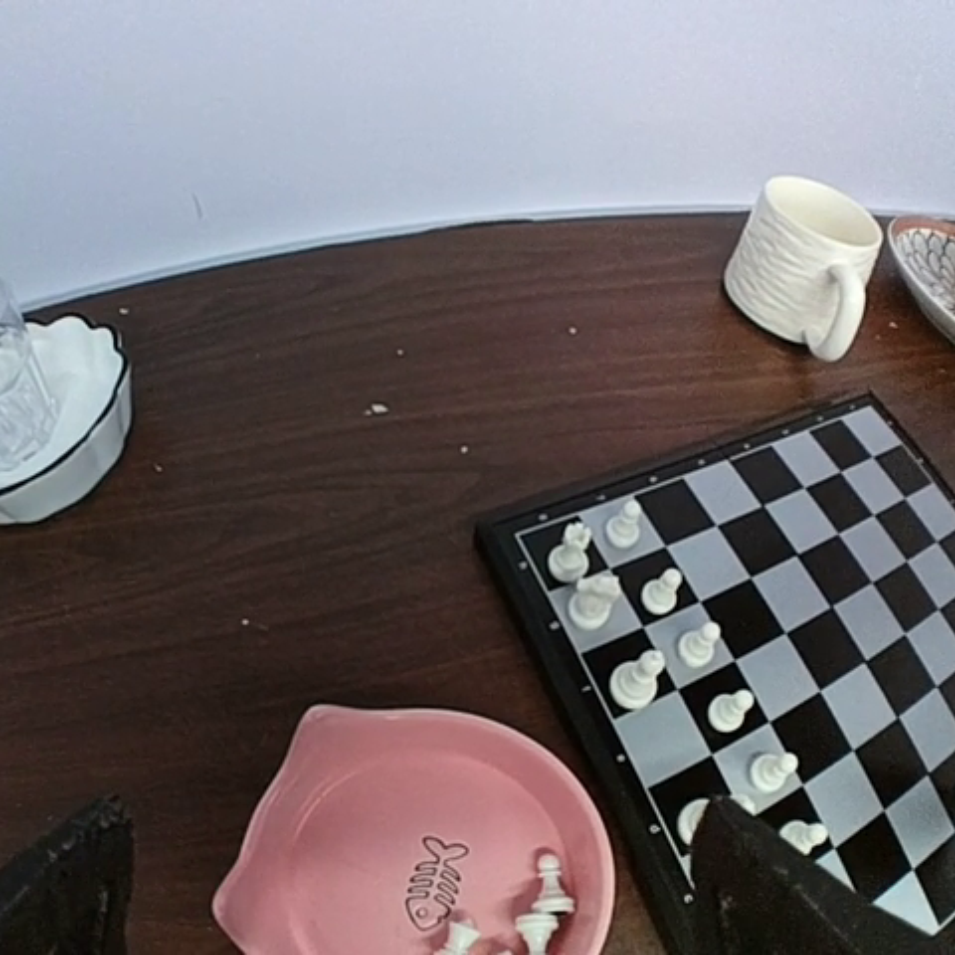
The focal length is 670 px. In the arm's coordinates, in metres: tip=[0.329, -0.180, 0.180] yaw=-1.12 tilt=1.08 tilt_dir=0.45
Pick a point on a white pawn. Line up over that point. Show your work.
White pawn: pixel (635, 677)
Where the gripper would land: (417, 899)
Error right in the image ≈ 0.084 m
Error up in the image ≈ 0.077 m
Image right, in the arm's axes = (cos(yaw), sin(yaw)) = (cos(-1.12), sin(-1.12)) = (0.436, -0.900)
Image up, in the arm's axes = (-sin(yaw), cos(yaw)) = (0.900, 0.436)
Move = error right * image right + error up * image up = 0.084 * (0.436, -0.900) + 0.077 * (0.900, 0.436) = (0.106, -0.042) m
Target = tip + move = (0.329, -0.180) + (0.106, -0.042) = (0.435, -0.222) m
Distance to move = sqrt(0.106^2 + (-0.042)^2) = 0.114 m
Already lined up (within 0.02 m)? 0.114 >= 0.02, so no
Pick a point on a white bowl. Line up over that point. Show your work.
White bowl: pixel (82, 359)
Where the gripper would land: (417, 899)
Error right in the image ≈ -0.201 m
Error up in the image ≈ 0.272 m
Image right, in the arm's axes = (cos(yaw), sin(yaw)) = (cos(-1.12), sin(-1.12)) = (0.436, -0.900)
Image up, in the arm's axes = (-sin(yaw), cos(yaw)) = (0.900, 0.436)
Move = error right * image right + error up * image up = -0.201 * (0.436, -0.900) + 0.272 * (0.900, 0.436) = (0.157, 0.299) m
Target = tip + move = (0.329, -0.180) + (0.157, 0.299) = (0.486, 0.119) m
Distance to move = sqrt(0.157^2 + 0.299^2) = 0.338 m
Already lined up (within 0.02 m)? 0.338 >= 0.02, so no
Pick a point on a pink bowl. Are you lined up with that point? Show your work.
Pink bowl: pixel (400, 824)
Where the gripper would land: (417, 899)
Error right in the image ≈ -0.006 m
Error up in the image ≈ 0.029 m
Image right, in the arm's axes = (cos(yaw), sin(yaw)) = (cos(-1.12), sin(-1.12)) = (0.436, -0.900)
Image up, in the arm's axes = (-sin(yaw), cos(yaw)) = (0.900, 0.436)
Move = error right * image right + error up * image up = -0.006 * (0.436, -0.900) + 0.029 * (0.900, 0.436) = (0.023, 0.018) m
Target = tip + move = (0.329, -0.180) + (0.023, 0.018) = (0.352, -0.162) m
Distance to move = sqrt(0.023^2 + 0.018^2) = 0.029 m
Lined up (within 0.02 m)? 0.029 >= 0.02, so no
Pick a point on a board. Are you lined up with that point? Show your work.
Board: pixel (852, 585)
Where the gripper would land: (417, 899)
Error right in the image ≈ 0.216 m
Error up in the image ≈ 0.122 m
Image right, in the arm's axes = (cos(yaw), sin(yaw)) = (cos(-1.12), sin(-1.12)) = (0.436, -0.900)
Image up, in the arm's axes = (-sin(yaw), cos(yaw)) = (0.900, 0.436)
Move = error right * image right + error up * image up = 0.216 * (0.436, -0.900) + 0.122 * (0.900, 0.436) = (0.204, -0.141) m
Target = tip + move = (0.329, -0.180) + (0.204, -0.141) = (0.533, -0.321) m
Distance to move = sqrt(0.204^2 + (-0.141)^2) = 0.248 m
Lined up (within 0.02 m)? 0.248 >= 0.02, so no
